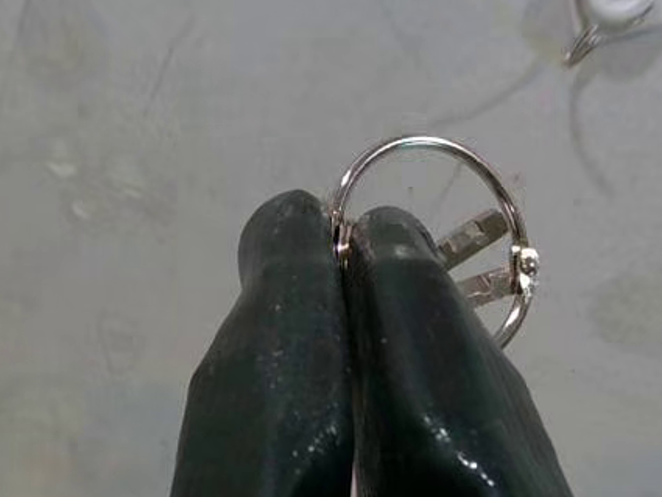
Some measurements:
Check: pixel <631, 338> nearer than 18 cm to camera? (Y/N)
N
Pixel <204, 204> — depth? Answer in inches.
About 13.9 in.
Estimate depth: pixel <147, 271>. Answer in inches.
About 14.6 in from the camera.
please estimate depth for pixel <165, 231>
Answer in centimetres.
Looks like 36.1 cm.
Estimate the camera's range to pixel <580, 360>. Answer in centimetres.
The camera is 35.9 cm from pixel <580, 360>.
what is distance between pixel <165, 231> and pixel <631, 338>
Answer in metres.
Looks like 0.263 m.
